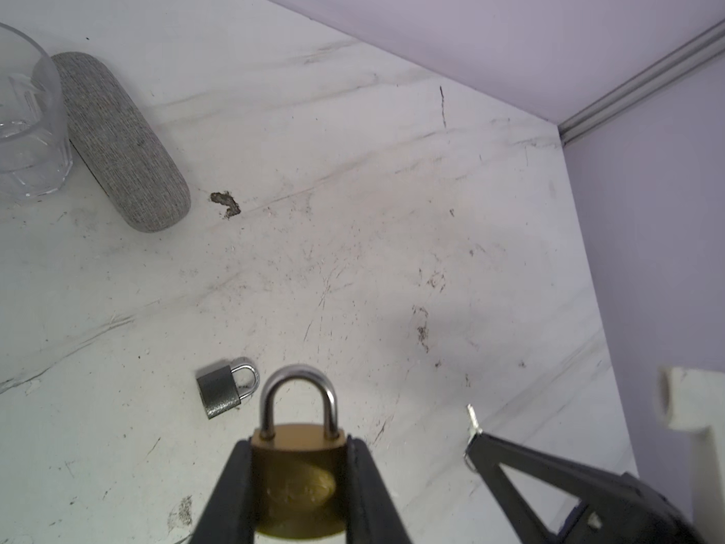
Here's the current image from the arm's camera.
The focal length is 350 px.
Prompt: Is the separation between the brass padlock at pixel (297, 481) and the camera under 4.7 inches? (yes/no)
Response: Yes.

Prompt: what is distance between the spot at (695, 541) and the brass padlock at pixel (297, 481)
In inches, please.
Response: 8.9 inches.

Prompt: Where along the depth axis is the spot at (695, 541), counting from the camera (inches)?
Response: 7.9 inches.

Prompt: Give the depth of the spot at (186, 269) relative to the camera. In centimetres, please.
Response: 28.8 centimetres.

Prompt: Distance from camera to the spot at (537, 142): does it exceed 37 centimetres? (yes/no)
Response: Yes.

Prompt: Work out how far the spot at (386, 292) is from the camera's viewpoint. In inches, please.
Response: 15.8 inches.

